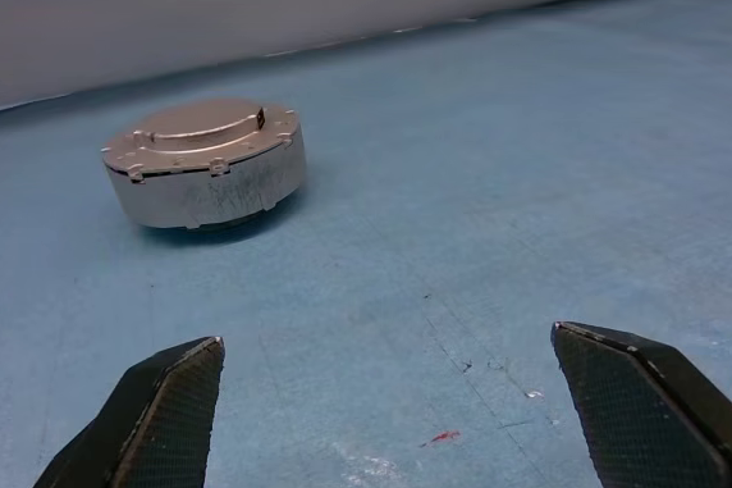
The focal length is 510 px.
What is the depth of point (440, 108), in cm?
34.8
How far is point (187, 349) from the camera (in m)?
0.093
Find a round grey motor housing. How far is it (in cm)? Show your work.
Pixel: (207, 163)
Endpoints: (113, 183), (302, 145)
Apparent span = √((302 - 113)² + (183 - 145)²) = 193 px
Actual span ≈ 8.7 cm
Depth = focal length × actual span / apparent span = 510 × 8.7 / 193 = 23.0 cm
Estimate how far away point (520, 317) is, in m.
0.172
